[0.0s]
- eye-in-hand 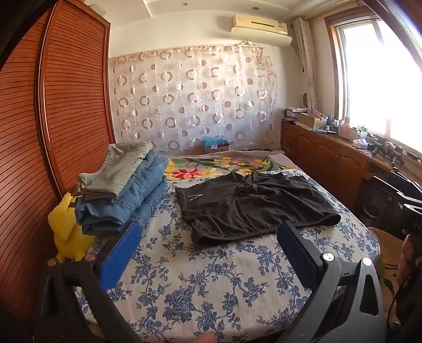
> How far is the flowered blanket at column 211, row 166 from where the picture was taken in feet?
4.4 feet.
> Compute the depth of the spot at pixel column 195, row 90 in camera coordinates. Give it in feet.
6.2 feet.
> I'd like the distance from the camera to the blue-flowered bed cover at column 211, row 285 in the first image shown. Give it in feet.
0.7 feet.
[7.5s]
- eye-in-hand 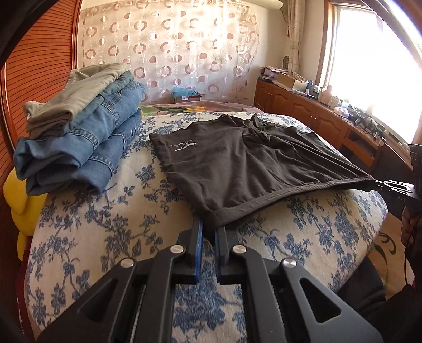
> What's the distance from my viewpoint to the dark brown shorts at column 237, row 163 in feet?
0.7 feet.
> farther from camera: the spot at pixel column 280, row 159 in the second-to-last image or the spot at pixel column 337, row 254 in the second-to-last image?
The spot at pixel column 280, row 159 in the second-to-last image.
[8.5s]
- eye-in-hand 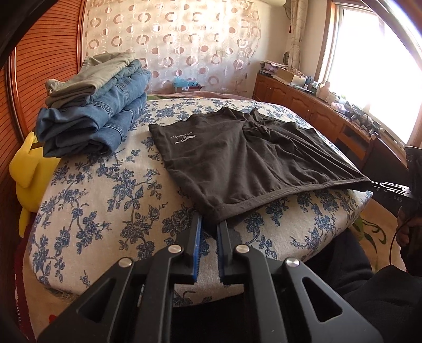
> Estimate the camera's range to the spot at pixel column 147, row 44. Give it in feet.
4.4 feet.
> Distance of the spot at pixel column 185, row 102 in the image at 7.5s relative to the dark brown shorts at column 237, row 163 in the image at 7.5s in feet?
4.1 feet.
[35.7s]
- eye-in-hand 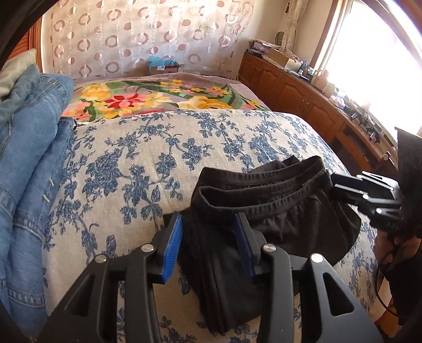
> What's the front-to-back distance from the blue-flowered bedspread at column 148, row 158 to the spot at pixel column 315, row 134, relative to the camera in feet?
0.5 feet.
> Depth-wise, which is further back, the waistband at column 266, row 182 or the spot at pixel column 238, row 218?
The waistband at column 266, row 182.
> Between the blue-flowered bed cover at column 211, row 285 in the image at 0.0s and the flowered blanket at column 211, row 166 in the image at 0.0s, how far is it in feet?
3.7 feet.
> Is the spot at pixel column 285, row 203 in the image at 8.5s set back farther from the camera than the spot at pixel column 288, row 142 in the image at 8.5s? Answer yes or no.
No.
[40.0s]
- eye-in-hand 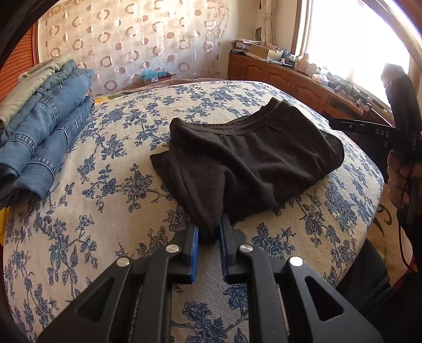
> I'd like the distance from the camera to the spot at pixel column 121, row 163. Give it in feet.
0.6 feet.
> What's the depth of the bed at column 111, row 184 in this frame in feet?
0.5 feet.
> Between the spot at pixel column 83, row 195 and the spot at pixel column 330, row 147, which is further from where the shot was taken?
The spot at pixel column 330, row 147.
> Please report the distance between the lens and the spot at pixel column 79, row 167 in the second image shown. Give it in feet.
0.5 feet.
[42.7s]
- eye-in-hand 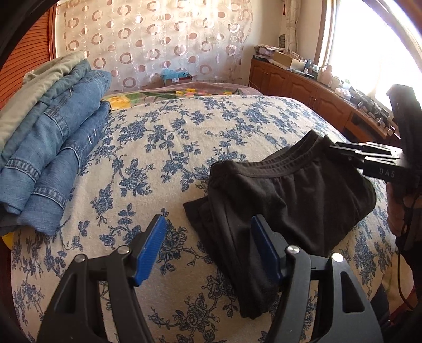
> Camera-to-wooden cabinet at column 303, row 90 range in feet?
3.9 feet.
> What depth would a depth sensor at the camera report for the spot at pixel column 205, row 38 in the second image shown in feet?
4.7 feet.
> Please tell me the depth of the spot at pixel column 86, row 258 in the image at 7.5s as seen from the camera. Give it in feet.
0.4 feet.
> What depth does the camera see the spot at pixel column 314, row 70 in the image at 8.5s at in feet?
4.6 feet.
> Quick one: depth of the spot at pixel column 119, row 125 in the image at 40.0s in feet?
0.7 feet.
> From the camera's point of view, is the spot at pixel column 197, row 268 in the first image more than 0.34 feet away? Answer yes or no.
Yes.
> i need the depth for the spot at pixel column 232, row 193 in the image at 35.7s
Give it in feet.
0.5 feet.
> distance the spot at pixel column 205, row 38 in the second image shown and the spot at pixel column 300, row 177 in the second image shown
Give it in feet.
6.8 feet.
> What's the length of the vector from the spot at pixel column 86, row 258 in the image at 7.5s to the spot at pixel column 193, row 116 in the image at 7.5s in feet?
1.3 feet.
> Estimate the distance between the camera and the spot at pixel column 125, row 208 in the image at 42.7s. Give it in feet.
0.5 feet.
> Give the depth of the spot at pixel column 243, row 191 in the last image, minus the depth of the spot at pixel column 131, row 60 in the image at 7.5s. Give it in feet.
-4.1 feet.
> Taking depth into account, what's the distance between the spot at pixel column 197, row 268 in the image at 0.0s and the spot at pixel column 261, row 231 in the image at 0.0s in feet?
0.5 feet.
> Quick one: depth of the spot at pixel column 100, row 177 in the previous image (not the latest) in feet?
0.5 feet.
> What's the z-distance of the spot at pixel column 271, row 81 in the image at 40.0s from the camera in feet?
4.5 feet.
